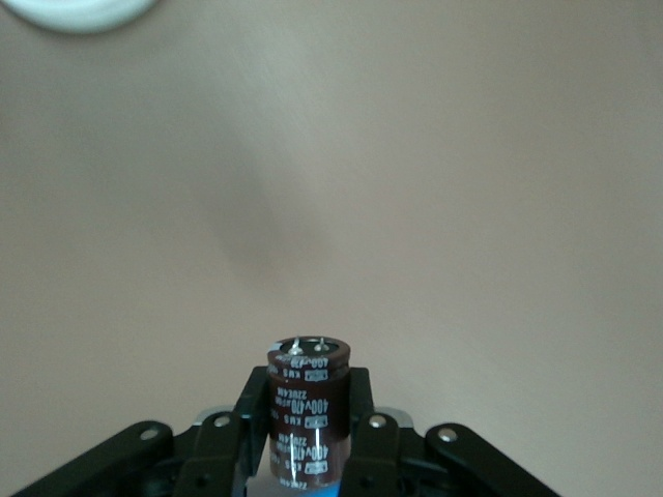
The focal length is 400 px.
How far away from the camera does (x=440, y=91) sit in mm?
298

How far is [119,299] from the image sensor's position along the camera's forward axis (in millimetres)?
295

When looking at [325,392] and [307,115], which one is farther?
[307,115]

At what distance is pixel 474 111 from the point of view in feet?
0.977

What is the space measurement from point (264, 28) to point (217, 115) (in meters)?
0.074

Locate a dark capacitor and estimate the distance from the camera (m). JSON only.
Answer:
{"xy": [307, 413], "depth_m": 0.137}

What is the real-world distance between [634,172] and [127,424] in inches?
16.61

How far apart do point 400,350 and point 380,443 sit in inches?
7.65

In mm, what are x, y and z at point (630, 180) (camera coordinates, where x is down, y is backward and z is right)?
(-54, -298, 222)

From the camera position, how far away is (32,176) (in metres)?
0.295

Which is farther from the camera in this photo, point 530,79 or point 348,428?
point 530,79

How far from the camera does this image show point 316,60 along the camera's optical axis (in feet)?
0.975

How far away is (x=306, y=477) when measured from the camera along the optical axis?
138mm

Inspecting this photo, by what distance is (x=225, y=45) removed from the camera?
0.297 metres

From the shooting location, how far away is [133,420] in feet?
0.968

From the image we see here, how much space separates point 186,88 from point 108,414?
249 mm

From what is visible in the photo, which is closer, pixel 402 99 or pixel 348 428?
pixel 348 428

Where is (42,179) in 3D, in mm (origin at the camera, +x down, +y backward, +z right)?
(-54, -295, -217)
